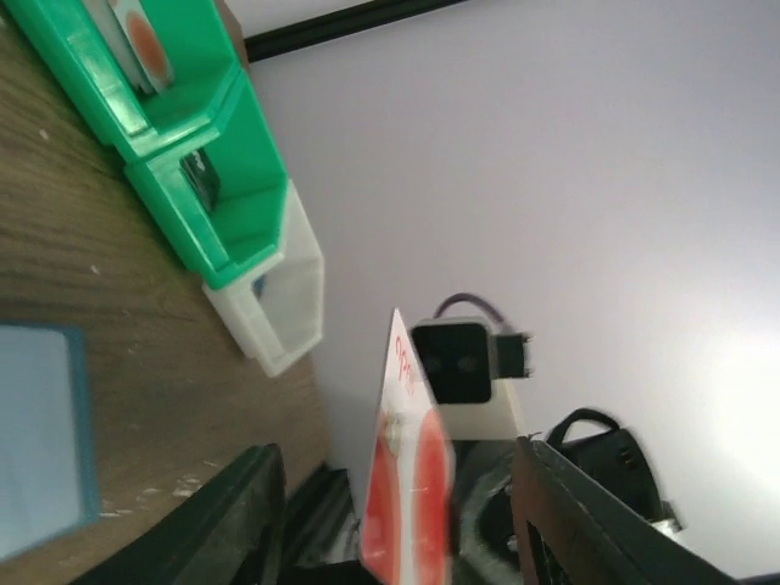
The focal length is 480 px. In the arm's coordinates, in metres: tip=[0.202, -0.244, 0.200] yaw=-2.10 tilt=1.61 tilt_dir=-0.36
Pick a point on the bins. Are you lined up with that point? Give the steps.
Bins: at (184, 135)
Going straight down, the gripper lands at: (378, 475)
Error right in the image: about -0.118 m
Error up in the image: about 0.273 m
Image right, in the arm's axes = (cos(yaw), sin(yaw)) = (cos(-2.10), sin(-2.10)) = (-0.505, -0.863)
Image up, in the arm's axes = (-sin(yaw), cos(yaw)) = (0.863, -0.505)
Move = error right * image right + error up * image up = -0.118 * (-0.505, -0.863) + 0.273 * (0.863, -0.505) = (0.295, -0.036) m
New position = tip + move = (0.202, -0.244) + (0.295, -0.036) = (0.497, -0.280) m
Length of the move = sqrt(0.295^2 + (-0.036)^2) = 0.297 m
Lined up (within 0.02 m)? 0.297 >= 0.02, so no
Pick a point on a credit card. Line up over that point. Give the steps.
Credit card: at (408, 489)
Going straight down, the gripper lands at: (378, 475)
Error right in the image: about 0.017 m
Error up in the image: about 0.017 m (measured in the arm's xy plane; from this camera angle, the point appears below the landing spot)
Image right, in the arm's axes = (cos(yaw), sin(yaw)) = (cos(-2.10), sin(-2.10)) = (-0.505, -0.863)
Image up, in the arm's axes = (-sin(yaw), cos(yaw)) = (0.863, -0.505)
Move = error right * image right + error up * image up = 0.017 * (-0.505, -0.863) + 0.017 * (0.863, -0.505) = (0.006, -0.023) m
New position = tip + move = (0.202, -0.244) + (0.006, -0.023) = (0.208, -0.267) m
Length of the move = sqrt(0.006^2 + (-0.023)^2) = 0.024 m
Lined up before the move (within 0.02 m)? 0.024 >= 0.02, so no
